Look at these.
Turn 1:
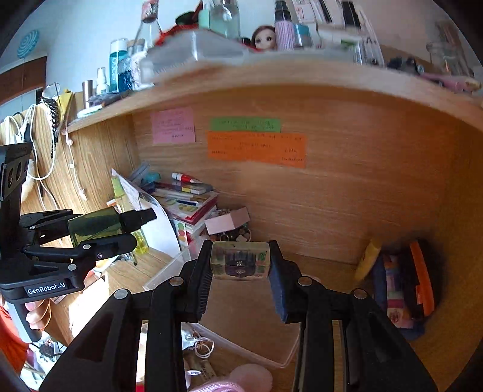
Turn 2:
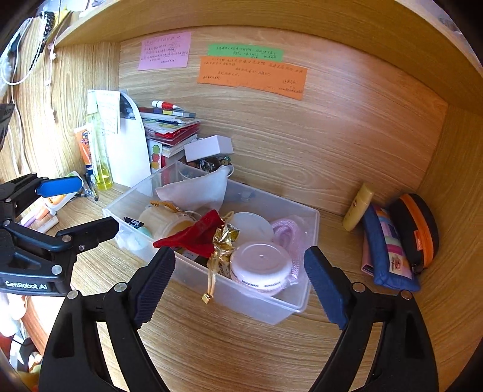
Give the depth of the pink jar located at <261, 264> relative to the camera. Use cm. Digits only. 16.7
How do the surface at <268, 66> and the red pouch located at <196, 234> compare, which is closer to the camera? red pouch located at <196, 234>
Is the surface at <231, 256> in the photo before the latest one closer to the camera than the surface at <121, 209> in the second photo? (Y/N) Y
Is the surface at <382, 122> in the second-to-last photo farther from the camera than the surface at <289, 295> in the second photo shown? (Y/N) Y
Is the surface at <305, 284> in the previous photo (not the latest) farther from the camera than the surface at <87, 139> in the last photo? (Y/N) N
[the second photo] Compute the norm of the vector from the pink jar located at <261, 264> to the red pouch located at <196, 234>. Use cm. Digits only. 7.0
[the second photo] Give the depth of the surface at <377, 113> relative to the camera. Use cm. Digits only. 24.3
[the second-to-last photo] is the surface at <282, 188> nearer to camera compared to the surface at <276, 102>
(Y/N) N
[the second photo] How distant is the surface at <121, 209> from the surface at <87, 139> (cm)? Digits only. 27.1
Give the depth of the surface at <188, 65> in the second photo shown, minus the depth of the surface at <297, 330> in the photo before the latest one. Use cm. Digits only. 5.0
